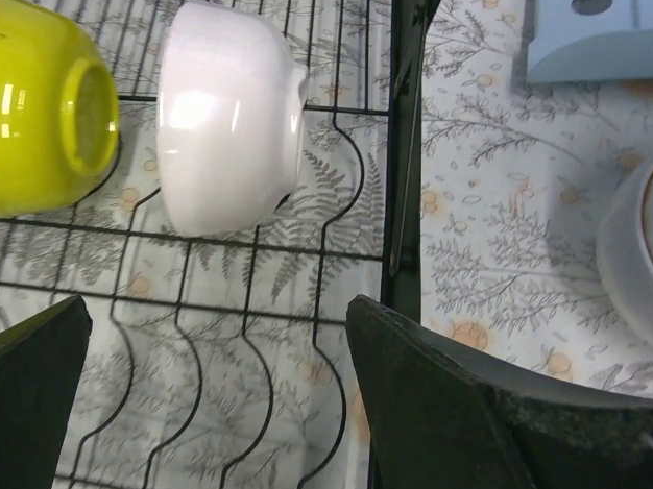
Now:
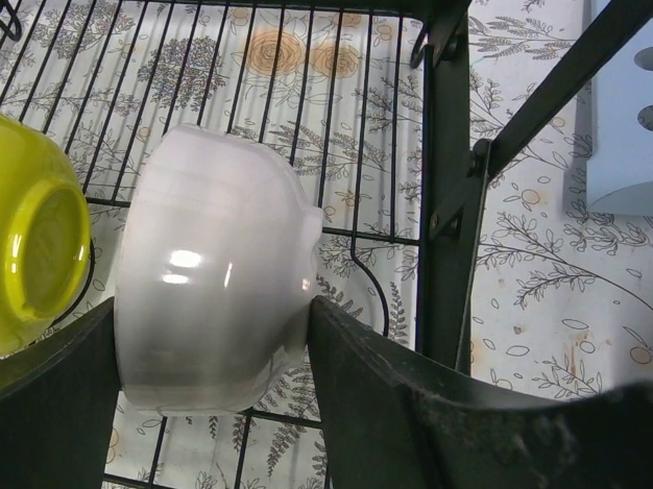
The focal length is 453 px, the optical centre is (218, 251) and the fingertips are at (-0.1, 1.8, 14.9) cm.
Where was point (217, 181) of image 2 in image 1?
[223, 40]
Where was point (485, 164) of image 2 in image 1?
[425, 12]
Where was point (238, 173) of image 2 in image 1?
[239, 33]
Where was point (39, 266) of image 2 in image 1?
[83, 132]
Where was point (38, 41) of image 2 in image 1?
out of view
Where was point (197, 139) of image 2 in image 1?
[206, 8]
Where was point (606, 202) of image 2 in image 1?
[539, 69]
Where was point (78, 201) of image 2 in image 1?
[108, 82]
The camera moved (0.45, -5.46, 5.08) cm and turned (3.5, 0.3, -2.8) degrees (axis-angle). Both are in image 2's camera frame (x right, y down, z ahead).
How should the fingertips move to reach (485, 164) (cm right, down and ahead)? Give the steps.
Match in image 1: (425, 12)
Lens distortion: small
With the camera's turn undone = (425, 12) rotated by (-3.5, -0.3, 2.8) degrees = (427, 57)
Parallax in y = 57 - 164 = -107 px
Pixels from centre = 57 - 251 = -194 px
Depth = (focal length * move down - pixels from centre * move ahead) / parallax = (453 * (-5.46) - (-194) * 5.08) / (-107) = (-2473.38 - (-985.52)) / (-107) = -1487.86 / (-107) = 13.9 cm
Right of the camera = (x - centre x) * depth / focal length = (485 - 218) * 13.9 / 453 = 8.2 cm
Down from the camera = (y - centre y) * depth / focal length = (164 - 251) * 13.9 / 453 = -2.7 cm
Offset = (right, down, depth) - fingertips = (8.2, -2.7, 13.9) - (-0.1, 1.8, 14.9) = (8.3, -4.5, -1.0) cm
Would closing now pinch that exact spot? no
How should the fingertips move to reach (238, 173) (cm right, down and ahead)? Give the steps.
Match in image 1: (239, 33)
Lens distortion: small
With the camera's turn undone = (239, 33) rotated by (-3.5, -0.3, 2.8) degrees = (246, 67)
Parallax in y = 67 - 173 = -106 px
Pixels from centre = 67 - 251 = -184 px
Depth = (focal length * move down - pixels from centre * move ahead) / parallax = (453 * (-5.46) - (-184) * 5.08) / (-106) = (-2473.38 - (-934.72)) / (-106) = -1538.66 / (-106) = 14.5 cm
Right of the camera = (x - centre x) * depth / focal length = (238 - 218) * 14.5 / 453 = 0.6 cm
Down from the camera = (y - centre y) * depth / focal length = (173 - 251) * 14.5 / 453 = -2.5 cm
Offset = (right, down, depth) - fingertips = (0.6, -2.5, 14.5) - (-0.1, 1.8, 14.9) = (0.7, -4.3, -0.4) cm
Would closing now pinch that exact spot? no
